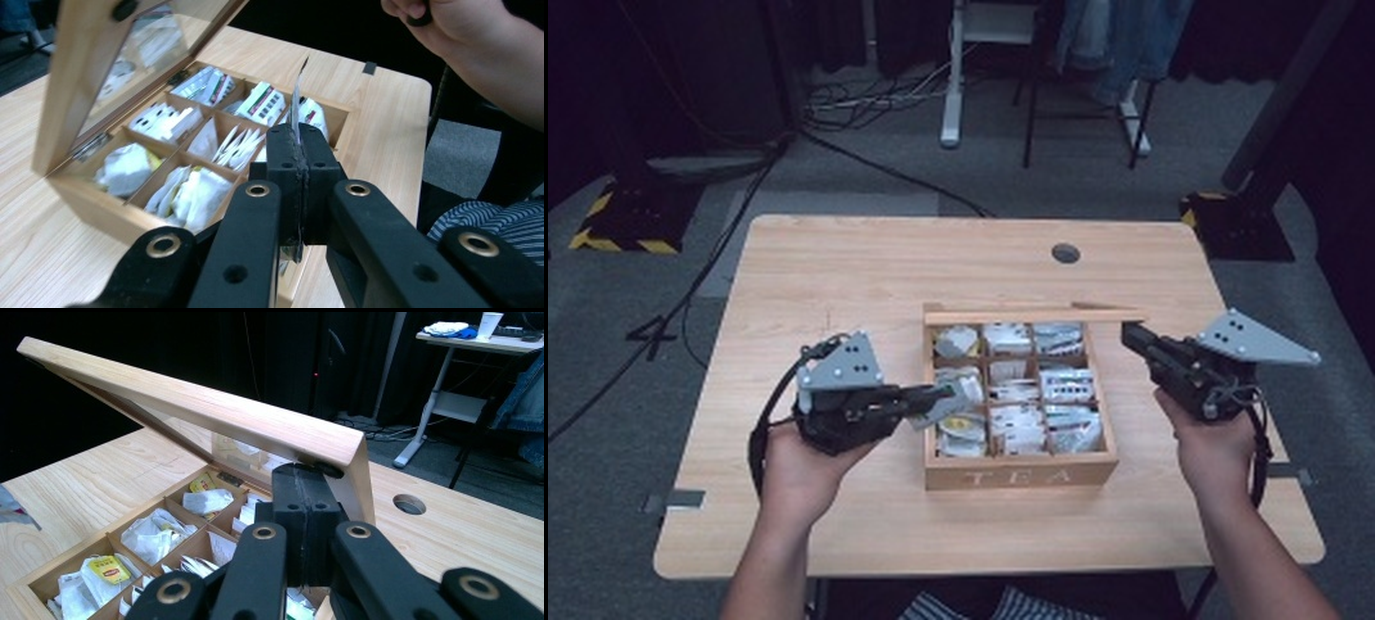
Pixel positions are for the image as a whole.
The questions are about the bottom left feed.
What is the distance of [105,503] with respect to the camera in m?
0.415

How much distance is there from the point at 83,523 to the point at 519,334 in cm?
188.4

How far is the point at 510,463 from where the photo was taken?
1836 mm

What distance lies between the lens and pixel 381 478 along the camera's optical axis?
0.498m

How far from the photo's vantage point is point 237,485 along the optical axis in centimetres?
34.7

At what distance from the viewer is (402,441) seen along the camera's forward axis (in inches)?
80.55

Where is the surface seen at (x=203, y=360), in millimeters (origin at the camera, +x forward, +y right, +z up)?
(1239, -303, 471)

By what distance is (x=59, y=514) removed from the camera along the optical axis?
1.297 ft

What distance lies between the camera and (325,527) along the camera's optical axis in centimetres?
7.8

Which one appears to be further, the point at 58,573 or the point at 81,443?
the point at 81,443

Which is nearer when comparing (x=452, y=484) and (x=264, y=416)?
(x=264, y=416)

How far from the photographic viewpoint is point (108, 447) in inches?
21.67

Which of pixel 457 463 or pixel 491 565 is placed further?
pixel 457 463

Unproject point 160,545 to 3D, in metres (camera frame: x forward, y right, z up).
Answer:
(0.271, -0.108, -0.077)

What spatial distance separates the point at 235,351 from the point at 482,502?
123.2 cm

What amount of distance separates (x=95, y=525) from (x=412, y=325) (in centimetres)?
222.0

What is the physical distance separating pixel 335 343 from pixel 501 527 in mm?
1588

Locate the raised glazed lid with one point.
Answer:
(194, 395)
